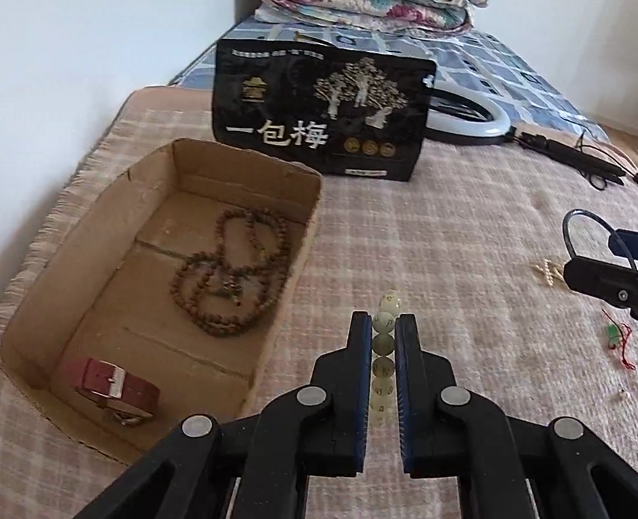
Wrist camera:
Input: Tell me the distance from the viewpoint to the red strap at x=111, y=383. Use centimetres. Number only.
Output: 17.7
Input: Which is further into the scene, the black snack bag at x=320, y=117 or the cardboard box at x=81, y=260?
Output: black snack bag
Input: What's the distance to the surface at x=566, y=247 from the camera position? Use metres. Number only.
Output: 0.355
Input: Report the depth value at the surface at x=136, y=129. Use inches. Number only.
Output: 17.8
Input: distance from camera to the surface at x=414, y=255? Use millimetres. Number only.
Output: 338
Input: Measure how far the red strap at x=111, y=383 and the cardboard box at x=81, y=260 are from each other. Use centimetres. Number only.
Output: 12.2
